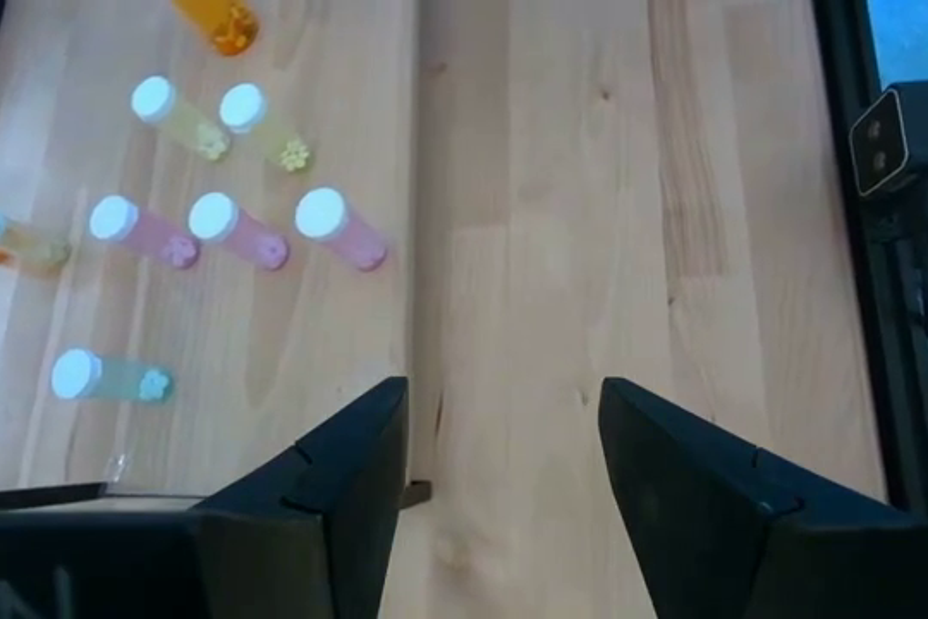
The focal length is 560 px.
Prompt: Which way should a virtual pan shift the view, left or right, so that the small bottle at (158, 104) drifts toward the edge?
Response: right

Prompt: Is a rightward move in the image the correct choice for getting from the pink bottle at (330, 224) to the small bottle at (158, 104)?
Response: no

Prompt: Suppose the image is mirrored top-to-bottom; is the pink bottle at (330, 224) then positioned higher in it than the small bottle at (158, 104)?
Response: yes

